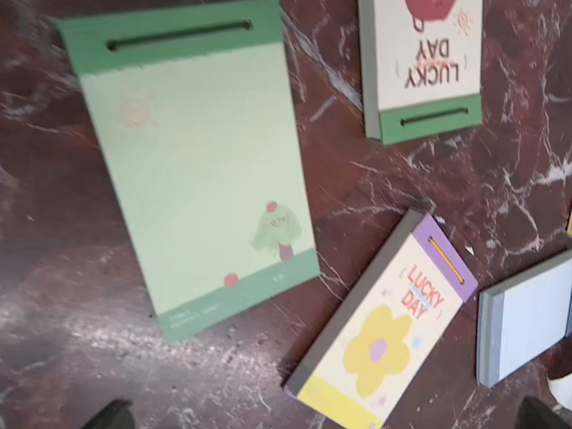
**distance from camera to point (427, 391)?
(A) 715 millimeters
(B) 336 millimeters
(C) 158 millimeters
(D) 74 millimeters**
B

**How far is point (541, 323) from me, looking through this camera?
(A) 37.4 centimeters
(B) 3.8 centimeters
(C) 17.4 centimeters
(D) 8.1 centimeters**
A

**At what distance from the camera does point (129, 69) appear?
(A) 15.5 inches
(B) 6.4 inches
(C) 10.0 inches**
B

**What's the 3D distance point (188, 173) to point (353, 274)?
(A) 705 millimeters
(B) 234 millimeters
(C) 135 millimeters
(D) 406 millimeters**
C

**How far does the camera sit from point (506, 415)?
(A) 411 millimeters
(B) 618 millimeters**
A

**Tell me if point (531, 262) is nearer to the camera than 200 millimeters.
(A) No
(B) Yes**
A

